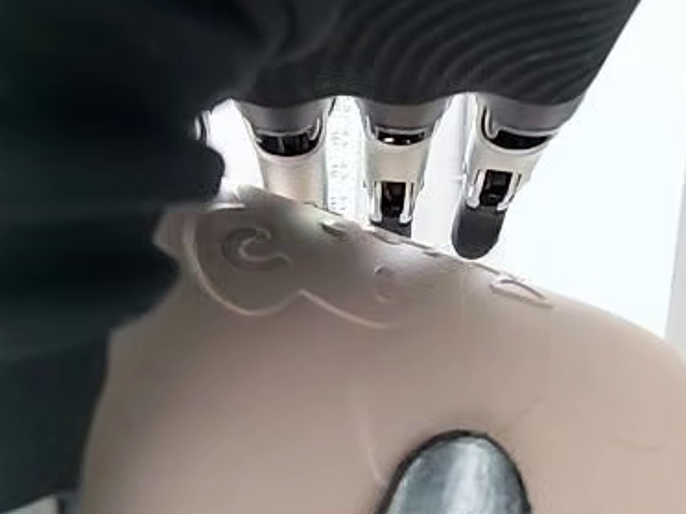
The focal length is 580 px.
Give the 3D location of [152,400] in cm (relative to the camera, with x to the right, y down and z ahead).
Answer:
(-2.8, 2.1, 8.3)

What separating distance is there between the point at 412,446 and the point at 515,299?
0.118 ft

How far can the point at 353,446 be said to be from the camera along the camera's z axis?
0.296ft

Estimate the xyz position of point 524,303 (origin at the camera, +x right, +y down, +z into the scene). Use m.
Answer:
(0.034, 0.009, 0.111)

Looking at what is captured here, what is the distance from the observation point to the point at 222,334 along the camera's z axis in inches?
3.49

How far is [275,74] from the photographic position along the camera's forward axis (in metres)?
0.09

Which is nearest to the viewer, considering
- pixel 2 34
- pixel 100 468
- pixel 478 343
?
pixel 2 34

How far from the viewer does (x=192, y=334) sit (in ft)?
0.29

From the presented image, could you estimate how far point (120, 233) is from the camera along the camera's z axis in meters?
0.06

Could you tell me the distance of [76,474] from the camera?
6.4 centimetres

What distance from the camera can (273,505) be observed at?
0.275ft

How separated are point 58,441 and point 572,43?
84 millimetres

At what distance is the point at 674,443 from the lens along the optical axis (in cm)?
10.7

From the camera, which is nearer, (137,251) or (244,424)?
(137,251)

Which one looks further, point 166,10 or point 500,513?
point 500,513

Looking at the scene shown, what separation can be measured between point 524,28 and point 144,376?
7.1cm

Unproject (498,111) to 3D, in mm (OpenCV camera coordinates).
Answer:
(28, -25, 109)

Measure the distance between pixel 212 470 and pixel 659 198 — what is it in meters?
0.27

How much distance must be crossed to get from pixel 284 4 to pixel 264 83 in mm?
31

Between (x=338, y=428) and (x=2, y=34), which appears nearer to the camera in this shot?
(x=2, y=34)

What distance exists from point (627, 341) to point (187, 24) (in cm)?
9.8

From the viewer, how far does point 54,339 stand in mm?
55

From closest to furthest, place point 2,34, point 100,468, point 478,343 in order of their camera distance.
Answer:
1. point 2,34
2. point 100,468
3. point 478,343
